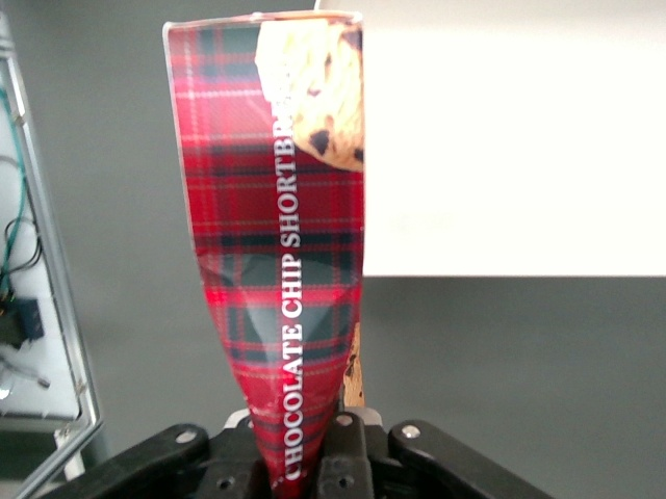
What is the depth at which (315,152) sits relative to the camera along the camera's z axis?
0.085 m

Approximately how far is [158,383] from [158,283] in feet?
0.459

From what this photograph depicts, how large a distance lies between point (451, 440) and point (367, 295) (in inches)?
13.51

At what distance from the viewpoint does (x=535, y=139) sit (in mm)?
377

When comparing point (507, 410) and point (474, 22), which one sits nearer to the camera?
point (474, 22)

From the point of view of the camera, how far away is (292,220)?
88mm

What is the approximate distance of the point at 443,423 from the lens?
48.6 centimetres

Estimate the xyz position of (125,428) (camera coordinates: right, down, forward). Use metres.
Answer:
(-0.287, 0.237, 0.547)

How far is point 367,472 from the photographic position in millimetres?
88

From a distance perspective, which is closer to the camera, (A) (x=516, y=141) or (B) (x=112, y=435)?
(A) (x=516, y=141)

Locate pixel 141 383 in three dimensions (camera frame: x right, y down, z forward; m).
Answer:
(-0.253, 0.166, 0.520)

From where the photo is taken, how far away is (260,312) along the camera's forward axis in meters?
0.089

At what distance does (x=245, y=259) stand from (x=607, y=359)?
1.602 ft

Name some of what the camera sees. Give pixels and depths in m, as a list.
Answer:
- off-white tray (510,136): 0.378 m
- red cookie box (274,239): 0.089 m

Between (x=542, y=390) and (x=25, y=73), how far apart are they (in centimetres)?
66.2

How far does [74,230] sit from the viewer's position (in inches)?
18.44

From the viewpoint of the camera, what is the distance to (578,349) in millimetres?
442

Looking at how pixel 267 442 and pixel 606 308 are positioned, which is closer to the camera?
pixel 267 442
